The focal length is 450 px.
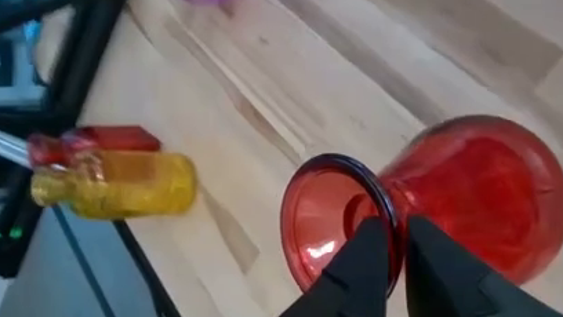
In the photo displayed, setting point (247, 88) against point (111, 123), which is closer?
point (247, 88)

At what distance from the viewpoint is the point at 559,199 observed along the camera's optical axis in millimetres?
138

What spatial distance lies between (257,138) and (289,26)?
0.10 metres

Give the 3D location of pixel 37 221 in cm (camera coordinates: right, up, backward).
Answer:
(-36.7, -9.6, -74.7)

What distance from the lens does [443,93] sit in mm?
291

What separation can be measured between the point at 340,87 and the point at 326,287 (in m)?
0.29

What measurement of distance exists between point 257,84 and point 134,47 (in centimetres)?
21.7

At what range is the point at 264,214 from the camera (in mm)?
405

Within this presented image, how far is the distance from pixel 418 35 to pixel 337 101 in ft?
0.27

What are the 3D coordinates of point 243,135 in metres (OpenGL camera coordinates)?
(-0.033, 0.021, -0.425)

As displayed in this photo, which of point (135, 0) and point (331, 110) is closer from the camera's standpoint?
point (331, 110)

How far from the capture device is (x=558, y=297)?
0.783 ft

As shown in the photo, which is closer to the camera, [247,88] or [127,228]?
[247,88]

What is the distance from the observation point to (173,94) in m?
0.50

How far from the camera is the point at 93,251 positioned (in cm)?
248.5

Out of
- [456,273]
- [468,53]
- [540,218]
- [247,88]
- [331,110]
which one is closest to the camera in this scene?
[456,273]

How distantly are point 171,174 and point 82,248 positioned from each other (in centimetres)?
235.4

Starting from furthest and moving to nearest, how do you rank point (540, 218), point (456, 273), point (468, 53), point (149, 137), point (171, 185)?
point (149, 137) > point (171, 185) > point (468, 53) > point (540, 218) > point (456, 273)

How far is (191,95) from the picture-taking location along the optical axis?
0.48m

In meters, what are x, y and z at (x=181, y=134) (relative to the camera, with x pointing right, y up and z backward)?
(-0.102, 0.025, -0.492)

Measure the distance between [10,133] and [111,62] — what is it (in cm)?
15.0

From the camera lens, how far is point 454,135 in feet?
0.48

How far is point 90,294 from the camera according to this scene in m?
2.48
